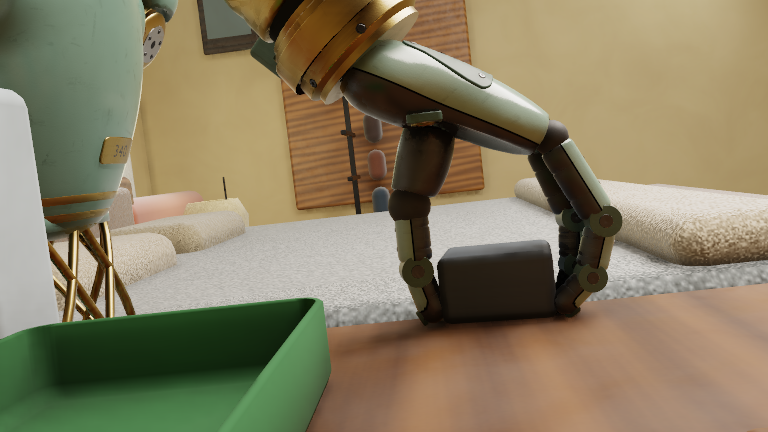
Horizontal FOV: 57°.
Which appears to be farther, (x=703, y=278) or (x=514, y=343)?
(x=703, y=278)

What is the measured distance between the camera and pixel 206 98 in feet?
14.394

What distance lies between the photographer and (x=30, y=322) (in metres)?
0.323

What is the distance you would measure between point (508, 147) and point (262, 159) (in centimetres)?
418.0

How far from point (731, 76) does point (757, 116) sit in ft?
0.926

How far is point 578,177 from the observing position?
11.59 inches

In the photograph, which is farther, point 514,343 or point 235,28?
point 235,28

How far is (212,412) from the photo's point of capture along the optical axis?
223 millimetres

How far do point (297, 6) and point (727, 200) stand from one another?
1068 mm

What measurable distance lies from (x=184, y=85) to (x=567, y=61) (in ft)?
7.622

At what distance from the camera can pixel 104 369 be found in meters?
0.259

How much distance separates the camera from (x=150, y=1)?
0.824 m

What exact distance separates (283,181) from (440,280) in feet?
13.600

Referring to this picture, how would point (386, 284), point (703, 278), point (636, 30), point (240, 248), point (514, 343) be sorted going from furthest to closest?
point (636, 30), point (240, 248), point (386, 284), point (703, 278), point (514, 343)

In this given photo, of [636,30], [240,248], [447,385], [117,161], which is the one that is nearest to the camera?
[447,385]

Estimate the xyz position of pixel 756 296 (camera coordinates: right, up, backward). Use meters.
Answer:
(0.158, -0.034, -0.303)

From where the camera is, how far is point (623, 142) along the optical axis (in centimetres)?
426.4

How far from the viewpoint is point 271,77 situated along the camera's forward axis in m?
4.354

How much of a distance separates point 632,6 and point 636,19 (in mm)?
79

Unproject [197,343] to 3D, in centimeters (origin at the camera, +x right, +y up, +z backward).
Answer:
(-6.7, -4.6, -25.6)

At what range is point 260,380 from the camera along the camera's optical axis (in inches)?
6.17

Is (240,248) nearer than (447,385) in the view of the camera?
No

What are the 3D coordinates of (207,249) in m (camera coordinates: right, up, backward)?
(-0.528, -0.100, -2.137)
